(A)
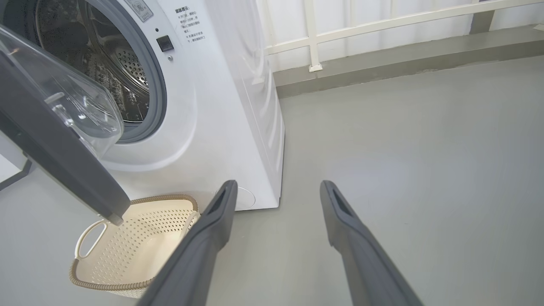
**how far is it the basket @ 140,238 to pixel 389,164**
roughly 76.0 centimeters

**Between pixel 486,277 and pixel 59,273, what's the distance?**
106.9 centimeters or so.

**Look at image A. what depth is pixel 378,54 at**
Estimated at 111.2 centimeters.

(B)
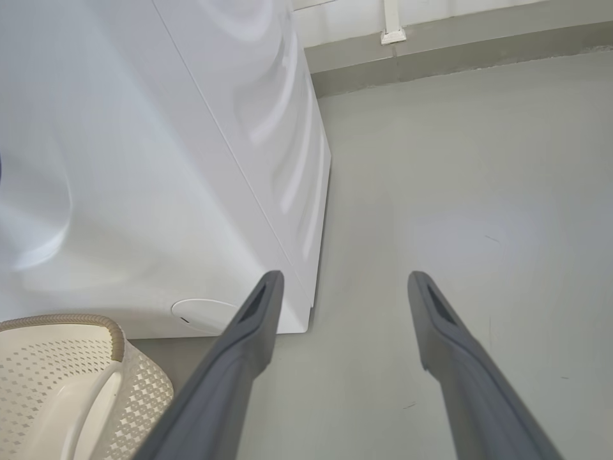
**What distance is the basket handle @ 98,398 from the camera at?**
Close to 31.7 centimeters.

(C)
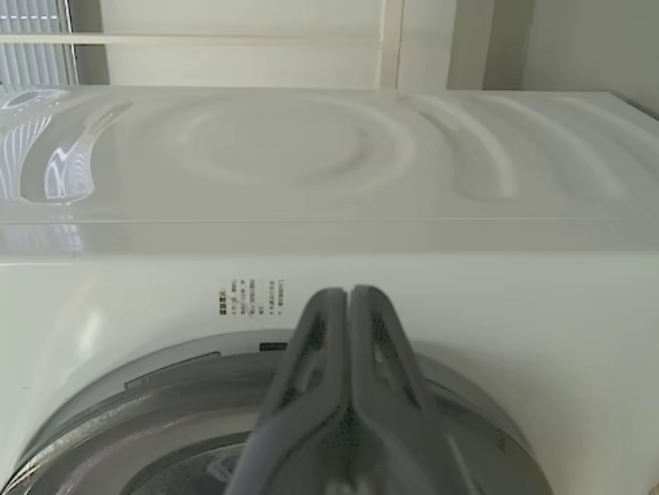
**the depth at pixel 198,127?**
The depth is 59.5 centimeters.

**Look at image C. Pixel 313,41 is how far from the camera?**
It's 116.7 centimeters away.

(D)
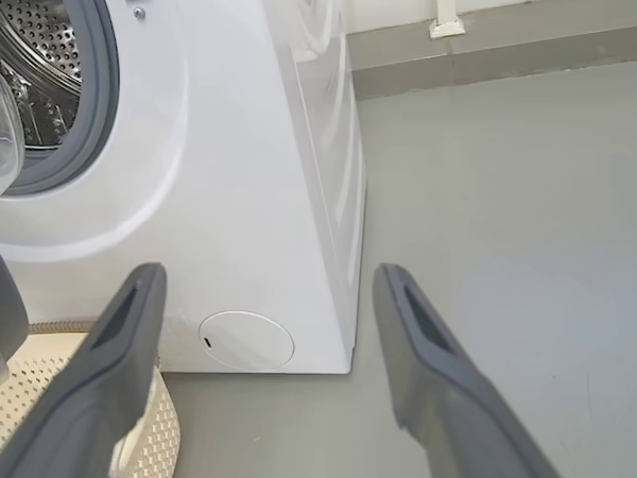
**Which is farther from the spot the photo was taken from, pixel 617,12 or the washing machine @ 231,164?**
Pixel 617,12, I'd say.

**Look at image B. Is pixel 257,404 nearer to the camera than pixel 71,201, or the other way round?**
It looks like pixel 71,201 is nearer.

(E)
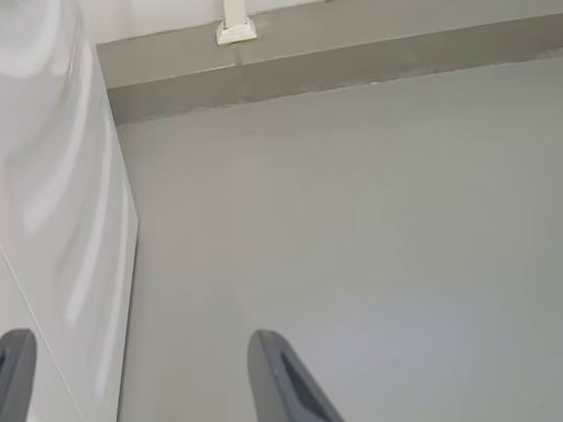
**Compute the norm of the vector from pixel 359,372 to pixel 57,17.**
Best guess: 41.9 centimeters.

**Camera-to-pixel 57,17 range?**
About 43.1 centimeters.

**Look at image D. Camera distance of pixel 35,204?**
50.0 centimeters or so.

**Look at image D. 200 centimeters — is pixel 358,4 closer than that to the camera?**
Yes

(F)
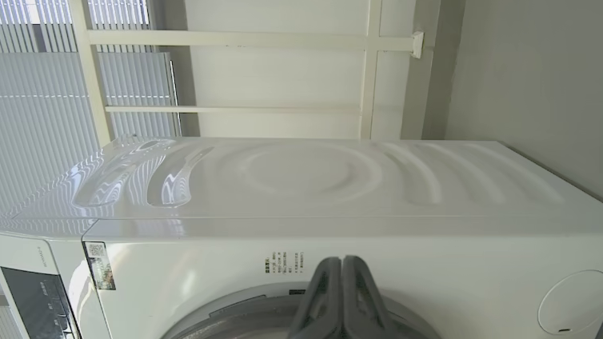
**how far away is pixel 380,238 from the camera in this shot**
About 43.5 centimeters.

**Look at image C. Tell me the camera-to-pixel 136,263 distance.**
The camera is 43.0 centimeters from pixel 136,263.

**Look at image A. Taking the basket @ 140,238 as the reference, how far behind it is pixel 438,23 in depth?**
Depth difference is 44.1 centimeters.

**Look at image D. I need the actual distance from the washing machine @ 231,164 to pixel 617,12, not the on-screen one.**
Straight line: 100.9 centimeters.

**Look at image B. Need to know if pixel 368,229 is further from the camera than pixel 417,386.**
Yes

